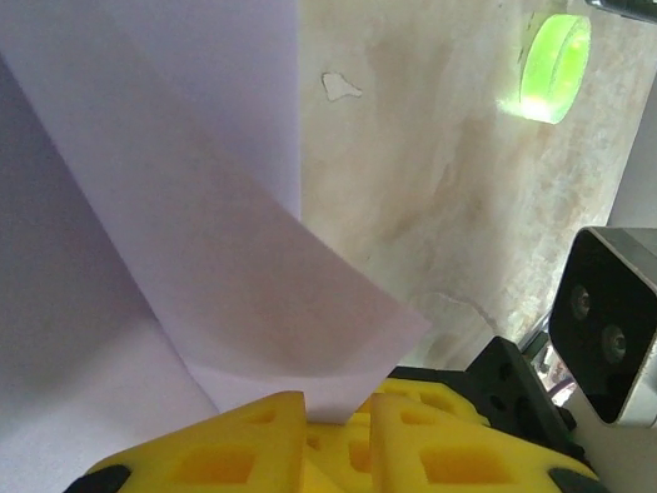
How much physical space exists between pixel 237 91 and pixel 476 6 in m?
0.101

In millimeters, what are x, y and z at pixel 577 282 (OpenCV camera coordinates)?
(71, 10, 140)

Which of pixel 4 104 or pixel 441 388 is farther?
pixel 441 388

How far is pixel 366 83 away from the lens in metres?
0.131

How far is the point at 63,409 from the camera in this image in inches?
3.79

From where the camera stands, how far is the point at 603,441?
0.142 m

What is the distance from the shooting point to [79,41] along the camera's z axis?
0.246 ft

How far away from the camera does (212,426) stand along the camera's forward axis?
0.077 m

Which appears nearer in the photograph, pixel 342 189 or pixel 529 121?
pixel 342 189

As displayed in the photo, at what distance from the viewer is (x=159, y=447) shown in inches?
2.77

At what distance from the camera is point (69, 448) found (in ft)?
0.330

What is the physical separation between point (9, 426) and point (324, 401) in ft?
0.224

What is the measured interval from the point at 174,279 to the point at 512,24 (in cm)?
15.9

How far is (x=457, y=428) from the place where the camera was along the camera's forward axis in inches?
2.96

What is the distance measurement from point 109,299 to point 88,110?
0.036m

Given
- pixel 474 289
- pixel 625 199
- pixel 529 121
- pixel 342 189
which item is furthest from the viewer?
pixel 625 199

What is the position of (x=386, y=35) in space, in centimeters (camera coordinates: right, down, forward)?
(1.5, -5.6, 13.0)
